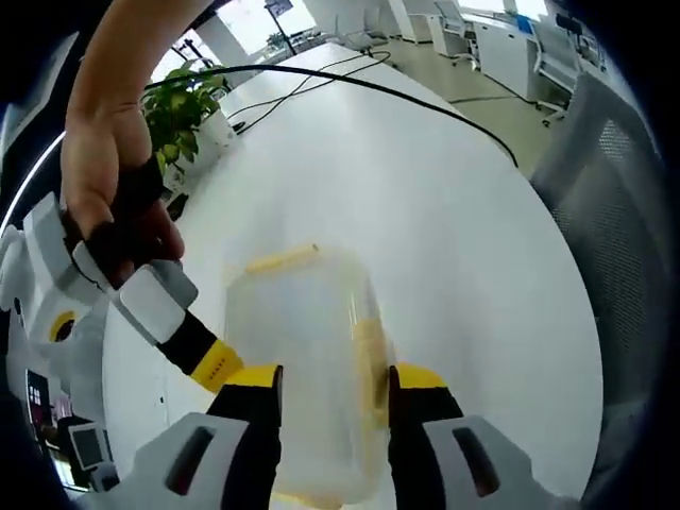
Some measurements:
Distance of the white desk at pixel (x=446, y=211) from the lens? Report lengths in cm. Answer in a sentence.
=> In this image, the depth of the white desk at pixel (x=446, y=211) is roughly 20.5 cm.
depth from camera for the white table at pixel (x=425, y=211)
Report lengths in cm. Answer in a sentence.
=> The camera sees the white table at pixel (x=425, y=211) at a depth of 21.4 cm.
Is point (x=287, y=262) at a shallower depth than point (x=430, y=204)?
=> no
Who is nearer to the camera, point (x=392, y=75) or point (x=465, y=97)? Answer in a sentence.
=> Weighing point (x=392, y=75) against point (x=465, y=97) for camera distance, the nearer is point (x=392, y=75).
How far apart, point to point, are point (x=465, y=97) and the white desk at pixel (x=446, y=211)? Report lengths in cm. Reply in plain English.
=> Straight-line distance, point (x=465, y=97) to the white desk at pixel (x=446, y=211): 231.4 cm.
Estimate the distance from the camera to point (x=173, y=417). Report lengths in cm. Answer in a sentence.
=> From where the picture was taken, point (x=173, y=417) is about 21.8 cm away.
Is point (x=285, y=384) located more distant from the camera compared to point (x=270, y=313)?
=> no
